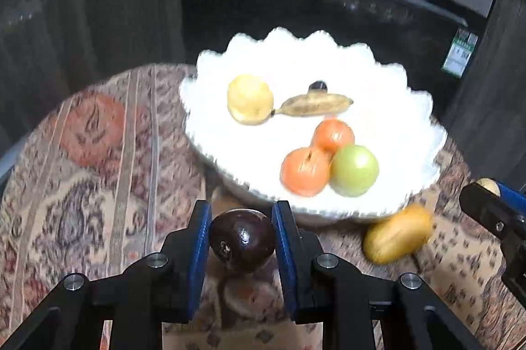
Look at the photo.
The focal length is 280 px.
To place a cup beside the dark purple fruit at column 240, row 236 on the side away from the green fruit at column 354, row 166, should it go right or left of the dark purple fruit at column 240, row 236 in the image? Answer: Left.
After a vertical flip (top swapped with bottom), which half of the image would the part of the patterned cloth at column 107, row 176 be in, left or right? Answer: Left.
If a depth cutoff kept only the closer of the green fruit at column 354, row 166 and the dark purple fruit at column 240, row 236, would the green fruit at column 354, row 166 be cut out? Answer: Yes.
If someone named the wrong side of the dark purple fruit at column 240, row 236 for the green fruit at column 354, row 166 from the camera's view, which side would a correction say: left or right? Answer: Right.
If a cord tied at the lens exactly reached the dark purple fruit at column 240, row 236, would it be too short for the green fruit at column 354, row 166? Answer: Yes.
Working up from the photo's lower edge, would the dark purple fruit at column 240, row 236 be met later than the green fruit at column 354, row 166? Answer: No.
